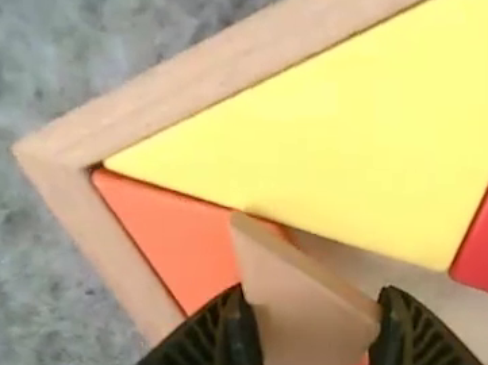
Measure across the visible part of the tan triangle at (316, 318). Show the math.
Real size ≈ 2.3 cm
Endpoints: (259, 331), (377, 306)
Size in the image = sqrt((377 - 259)^2 + (331 - 306)^2) = 121 px
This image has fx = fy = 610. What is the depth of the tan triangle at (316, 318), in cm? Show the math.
Distance from the camera = focal length * real size / size in the image = 610 * 2.3 / 121 = 11.6 cm
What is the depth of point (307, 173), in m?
0.119
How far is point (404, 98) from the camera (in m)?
0.115
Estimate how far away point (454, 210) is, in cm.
12.4
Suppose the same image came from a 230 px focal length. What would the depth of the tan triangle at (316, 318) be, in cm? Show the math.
Distance from the camera = focal length * real size / size in the image = 230 * 2.3 / 121 = 4.4 cm
